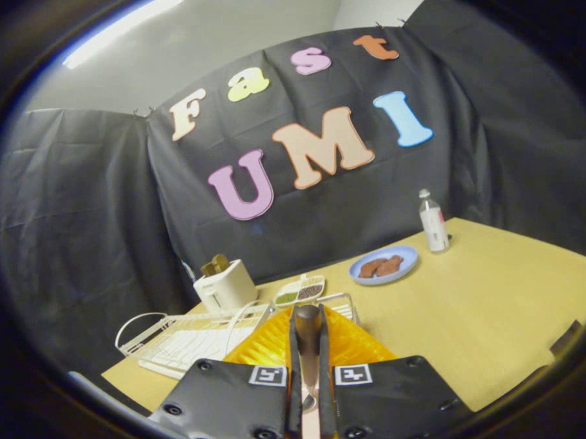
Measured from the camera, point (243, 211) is 98 cm away.
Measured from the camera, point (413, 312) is 31 cm away.
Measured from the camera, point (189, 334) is 46 cm away.
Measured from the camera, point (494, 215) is 62 cm away.
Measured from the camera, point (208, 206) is 103 cm away.
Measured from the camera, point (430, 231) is 48 cm away.
